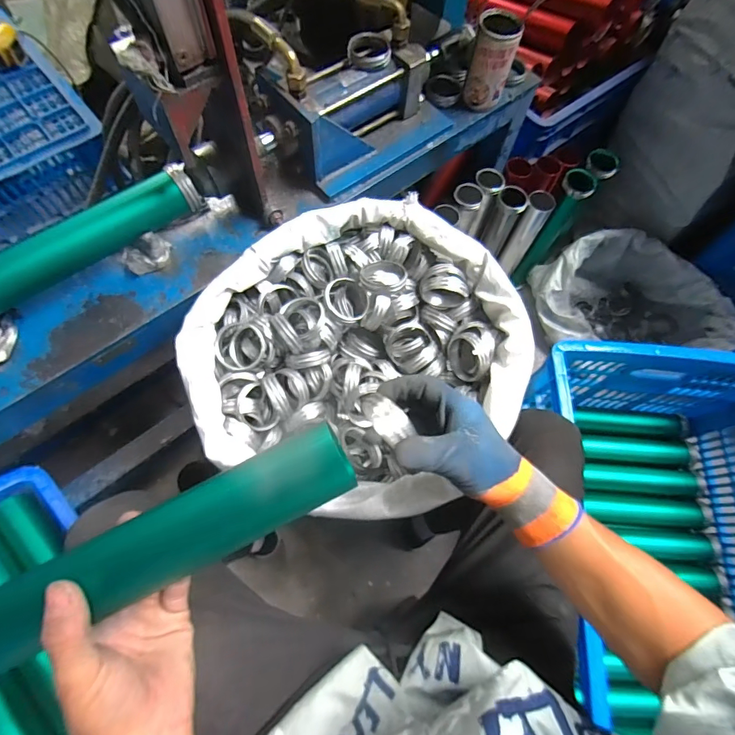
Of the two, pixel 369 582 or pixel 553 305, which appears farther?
pixel 553 305

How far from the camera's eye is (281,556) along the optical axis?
2.933 ft

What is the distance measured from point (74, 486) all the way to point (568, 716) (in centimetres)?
81.6

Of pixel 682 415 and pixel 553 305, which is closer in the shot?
pixel 682 415

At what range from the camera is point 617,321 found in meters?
1.080

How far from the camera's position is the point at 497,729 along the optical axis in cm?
28.2

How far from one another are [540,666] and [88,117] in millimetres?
1104

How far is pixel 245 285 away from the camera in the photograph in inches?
20.19

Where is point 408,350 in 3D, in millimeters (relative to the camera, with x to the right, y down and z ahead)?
(52, -22, 532)

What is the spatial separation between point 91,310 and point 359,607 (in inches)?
28.10

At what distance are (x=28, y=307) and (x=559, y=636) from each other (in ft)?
2.326

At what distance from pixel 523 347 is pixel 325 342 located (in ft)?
0.774

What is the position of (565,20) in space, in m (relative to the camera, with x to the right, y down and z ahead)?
(0.372, -0.651, 0.774)

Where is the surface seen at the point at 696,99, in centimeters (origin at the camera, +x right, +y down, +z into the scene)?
(67.3, -54.8, 84.3)

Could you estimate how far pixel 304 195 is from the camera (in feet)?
1.931

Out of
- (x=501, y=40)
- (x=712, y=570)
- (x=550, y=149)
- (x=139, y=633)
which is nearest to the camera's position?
(x=139, y=633)

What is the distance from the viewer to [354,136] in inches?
22.68

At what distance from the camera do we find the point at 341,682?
399mm

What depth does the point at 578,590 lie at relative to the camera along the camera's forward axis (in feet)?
1.116

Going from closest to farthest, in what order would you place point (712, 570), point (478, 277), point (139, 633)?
point (139, 633) < point (478, 277) < point (712, 570)

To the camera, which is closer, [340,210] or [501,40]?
[340,210]

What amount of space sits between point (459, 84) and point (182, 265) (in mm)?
539

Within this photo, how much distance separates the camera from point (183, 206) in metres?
0.512
